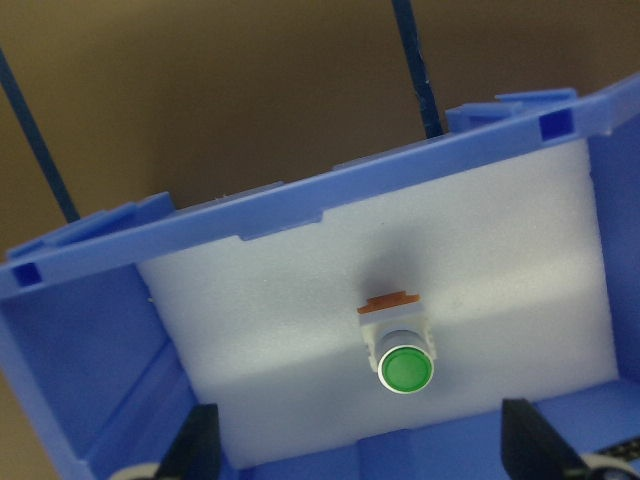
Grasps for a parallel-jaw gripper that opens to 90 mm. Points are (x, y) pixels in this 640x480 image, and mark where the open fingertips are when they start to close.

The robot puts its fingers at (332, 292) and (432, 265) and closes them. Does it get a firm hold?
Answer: No

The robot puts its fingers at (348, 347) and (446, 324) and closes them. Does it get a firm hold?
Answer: Yes

